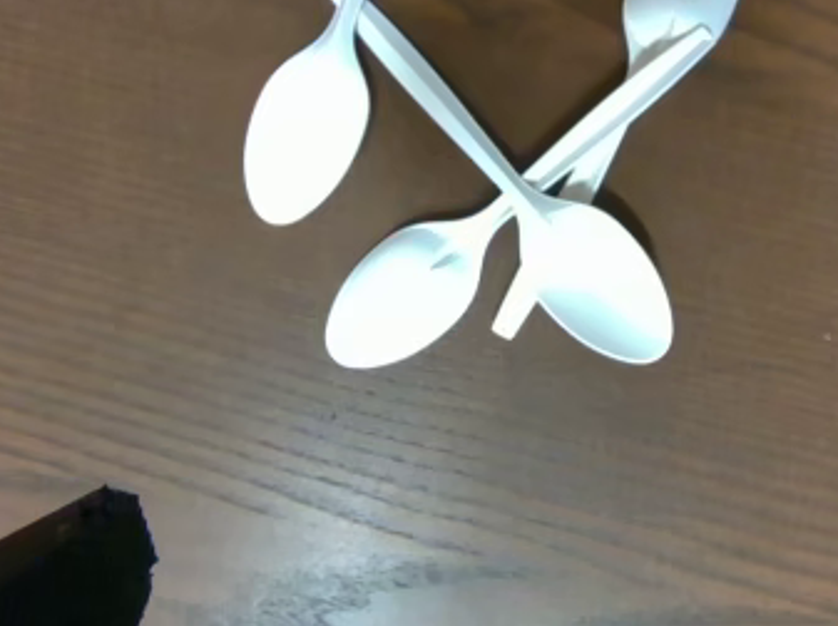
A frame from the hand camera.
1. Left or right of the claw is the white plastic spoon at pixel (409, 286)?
Left.
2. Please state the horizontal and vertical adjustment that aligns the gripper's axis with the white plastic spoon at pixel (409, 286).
Left: 3.6 cm, down: 5.9 cm.
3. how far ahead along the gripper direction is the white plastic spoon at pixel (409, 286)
16.8 cm.
